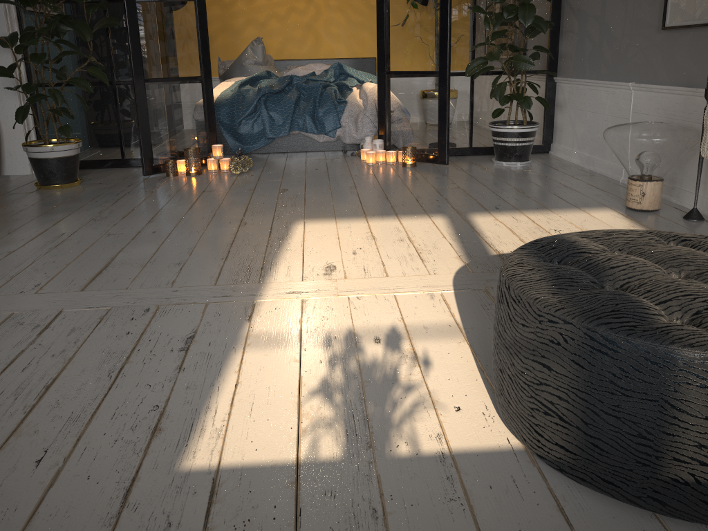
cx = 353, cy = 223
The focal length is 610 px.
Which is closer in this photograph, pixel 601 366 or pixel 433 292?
pixel 601 366

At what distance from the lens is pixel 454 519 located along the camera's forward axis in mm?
1069

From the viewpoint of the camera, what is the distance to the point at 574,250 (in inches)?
55.3

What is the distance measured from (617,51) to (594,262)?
118 inches

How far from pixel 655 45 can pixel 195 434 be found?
3.23m

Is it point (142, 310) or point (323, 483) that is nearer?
point (323, 483)

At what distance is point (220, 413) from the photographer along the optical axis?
1406mm

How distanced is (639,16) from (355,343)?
9.52 feet

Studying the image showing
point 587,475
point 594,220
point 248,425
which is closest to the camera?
point 587,475

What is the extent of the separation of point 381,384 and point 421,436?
0.23 m

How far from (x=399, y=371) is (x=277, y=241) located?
127 cm

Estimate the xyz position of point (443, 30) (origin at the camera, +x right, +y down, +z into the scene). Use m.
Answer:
(0.62, -1.33, 4.22)

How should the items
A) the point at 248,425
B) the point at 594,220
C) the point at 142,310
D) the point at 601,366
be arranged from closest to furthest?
the point at 601,366
the point at 248,425
the point at 142,310
the point at 594,220

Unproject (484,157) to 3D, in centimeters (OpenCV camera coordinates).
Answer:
(102, -52, 481)

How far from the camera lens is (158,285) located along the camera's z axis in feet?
7.28

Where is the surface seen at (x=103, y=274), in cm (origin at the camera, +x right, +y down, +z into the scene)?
(-97, 20, 237)

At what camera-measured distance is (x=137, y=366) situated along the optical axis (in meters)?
1.64

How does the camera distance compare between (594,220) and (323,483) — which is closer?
(323,483)

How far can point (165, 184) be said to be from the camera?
4025mm

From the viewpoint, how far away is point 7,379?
1.58 meters

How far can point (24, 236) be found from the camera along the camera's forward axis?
289 centimetres

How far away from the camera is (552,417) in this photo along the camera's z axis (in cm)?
113

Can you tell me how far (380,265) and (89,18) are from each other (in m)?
3.00
